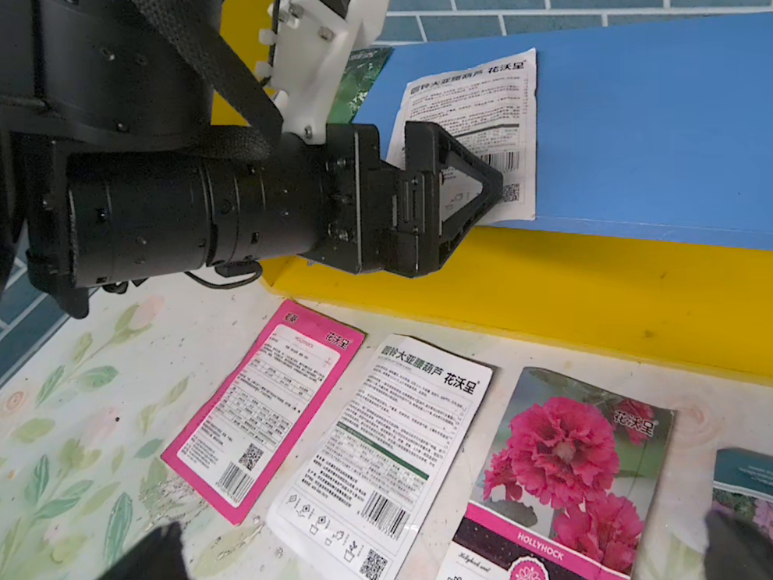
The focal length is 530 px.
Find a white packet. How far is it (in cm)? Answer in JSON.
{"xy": [349, 510], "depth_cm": 38.9}
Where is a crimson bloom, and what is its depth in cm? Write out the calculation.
Position in the image: (562, 449)
Endpoints: (511, 467), (612, 438)
Apparent span = sqrt((612 - 511)^2 + (467 - 438)^2) = 105 px
True span: about 7.3 cm
Depth = focal length * true span / apparent span = 530 * 7.3 / 105 = 36.8 cm
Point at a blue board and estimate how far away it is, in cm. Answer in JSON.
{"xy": [718, 130], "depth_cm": 32.4}
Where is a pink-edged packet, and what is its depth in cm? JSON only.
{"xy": [229, 452], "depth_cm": 45.4}
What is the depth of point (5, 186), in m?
0.167
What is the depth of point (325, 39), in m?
0.236
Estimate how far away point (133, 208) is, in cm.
18.6
